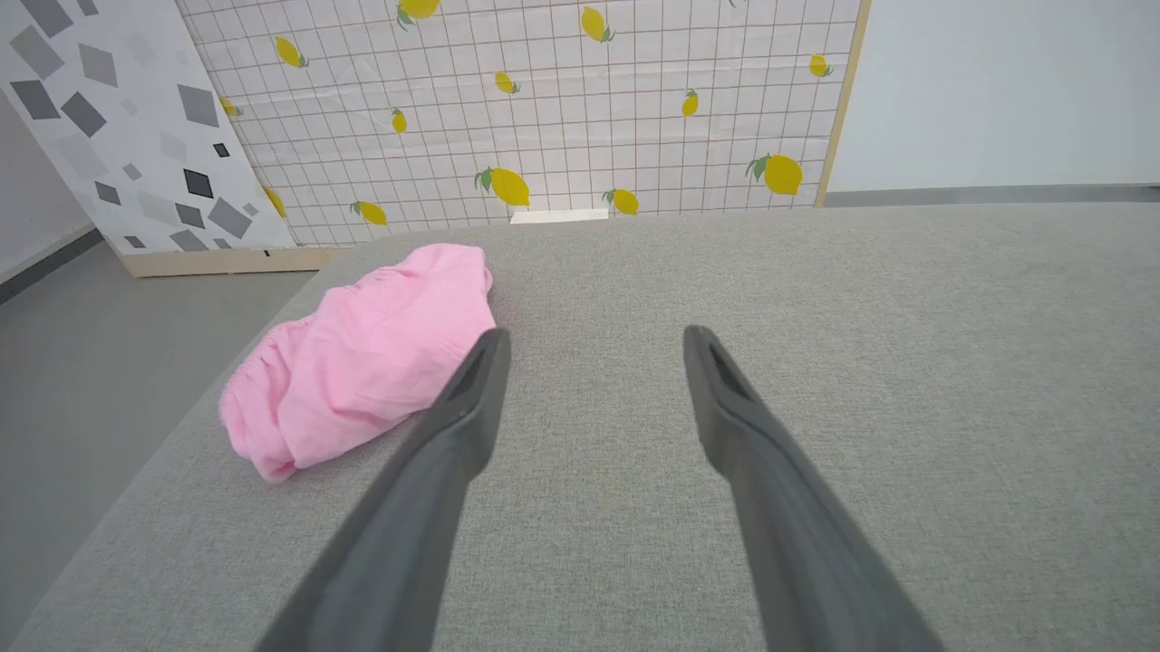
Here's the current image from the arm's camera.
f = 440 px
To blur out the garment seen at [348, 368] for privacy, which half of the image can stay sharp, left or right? right
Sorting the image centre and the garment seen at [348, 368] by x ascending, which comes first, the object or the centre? the object
